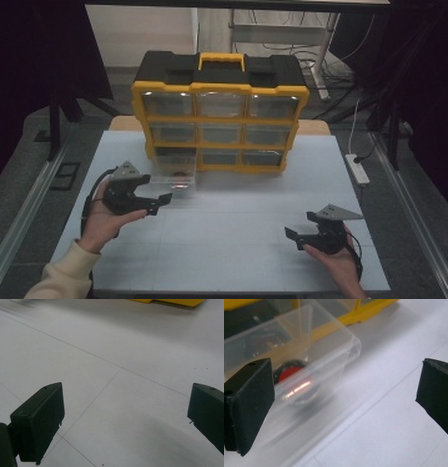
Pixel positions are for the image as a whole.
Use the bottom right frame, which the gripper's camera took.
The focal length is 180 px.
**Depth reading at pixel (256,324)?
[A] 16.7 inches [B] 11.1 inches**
[B]

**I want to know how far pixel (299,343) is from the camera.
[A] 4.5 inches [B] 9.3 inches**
[B]

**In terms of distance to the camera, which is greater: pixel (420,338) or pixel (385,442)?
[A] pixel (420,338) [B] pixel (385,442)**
[A]

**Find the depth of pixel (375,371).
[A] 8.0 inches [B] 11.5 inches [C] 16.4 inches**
[B]

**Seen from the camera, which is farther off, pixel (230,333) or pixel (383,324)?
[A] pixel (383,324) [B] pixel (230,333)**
[A]

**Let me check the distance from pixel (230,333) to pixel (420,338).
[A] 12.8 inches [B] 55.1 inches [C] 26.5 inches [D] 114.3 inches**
[A]

